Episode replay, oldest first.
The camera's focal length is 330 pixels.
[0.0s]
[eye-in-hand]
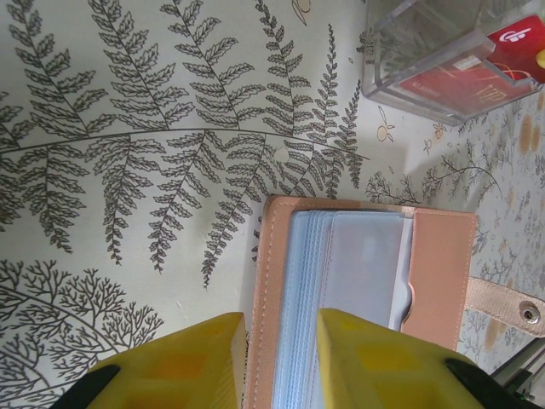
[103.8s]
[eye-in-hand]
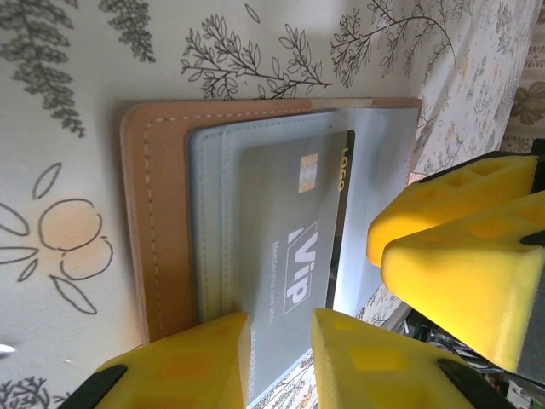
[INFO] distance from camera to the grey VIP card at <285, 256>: 0.104 m
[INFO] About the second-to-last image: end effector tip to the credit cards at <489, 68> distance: 0.146 m
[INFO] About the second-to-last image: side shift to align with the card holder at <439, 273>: 0.094 m right
